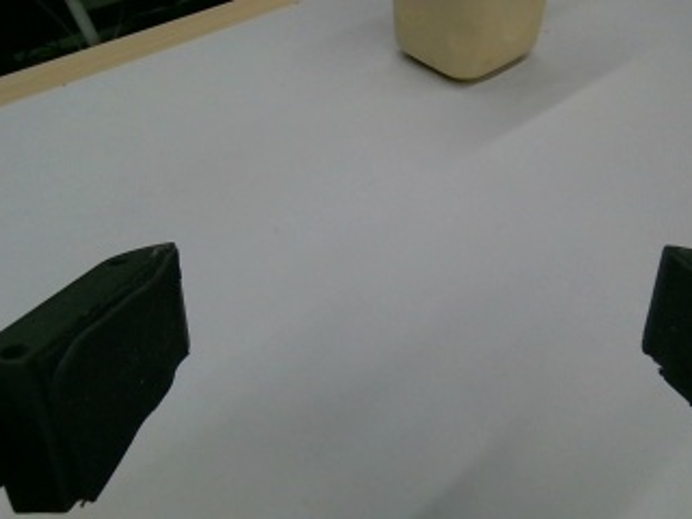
Which lies at the greater depth: the point at 520,381 or the point at 375,171?
The point at 375,171.
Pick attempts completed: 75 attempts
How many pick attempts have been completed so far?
75 attempts have been completed.
What distance separates the point at 20,483 from the camera? (Unit: inches)
About 2.5 inches.
hey which is further back, the point seen at 472,37 or the point at 569,48
The point at 569,48.
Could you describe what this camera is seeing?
The camera looks down on a smooth, pale grey-white surface with soft shadows across it. Two dark gripper fingers reach in from the left and right, and the lower part of a yellowish-beige object shows at the top. A light wood-coloured edge runs across the upper left corner, with a dark area beyond it.
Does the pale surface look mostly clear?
Yes, most of the surface is empty.
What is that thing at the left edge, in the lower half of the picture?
A dark gripper finger
